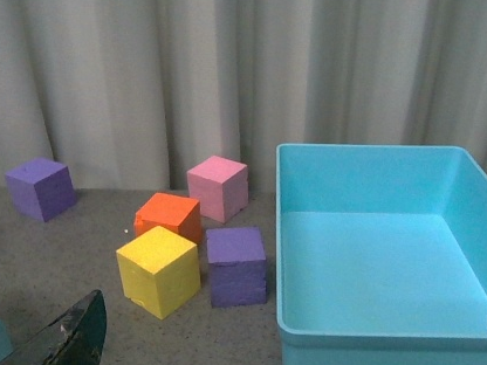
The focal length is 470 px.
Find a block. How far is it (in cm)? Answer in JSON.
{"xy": [159, 266], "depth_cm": 45.2}
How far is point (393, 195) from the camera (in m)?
0.635
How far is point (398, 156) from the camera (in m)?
0.608
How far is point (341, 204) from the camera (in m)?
0.645
